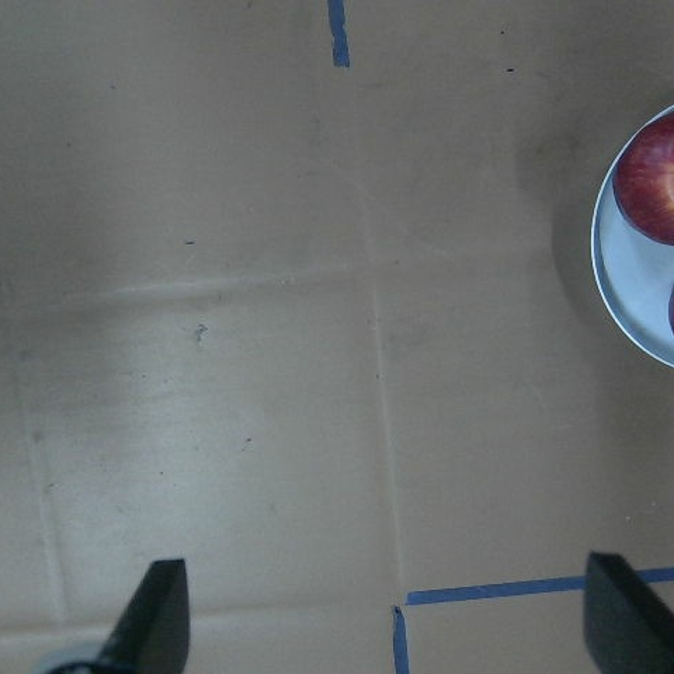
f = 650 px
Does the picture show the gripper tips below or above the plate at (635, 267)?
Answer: Below.
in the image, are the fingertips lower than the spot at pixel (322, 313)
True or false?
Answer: True.
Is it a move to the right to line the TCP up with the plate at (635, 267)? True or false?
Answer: True.
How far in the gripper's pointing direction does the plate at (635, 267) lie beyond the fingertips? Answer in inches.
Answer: Approximately 11.2 in.
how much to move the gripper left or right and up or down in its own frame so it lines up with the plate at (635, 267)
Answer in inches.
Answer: Right by 7.3 in and up by 3.0 in.
